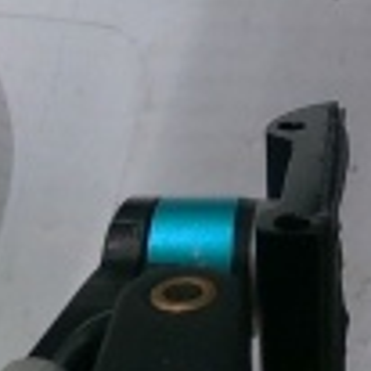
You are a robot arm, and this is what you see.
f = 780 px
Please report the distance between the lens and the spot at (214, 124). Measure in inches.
11.2
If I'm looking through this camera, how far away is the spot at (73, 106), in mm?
303
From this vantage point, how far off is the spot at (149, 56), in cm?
30.1
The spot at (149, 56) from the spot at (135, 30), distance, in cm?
1.3
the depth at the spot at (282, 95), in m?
0.279
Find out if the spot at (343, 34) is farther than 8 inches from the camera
Yes
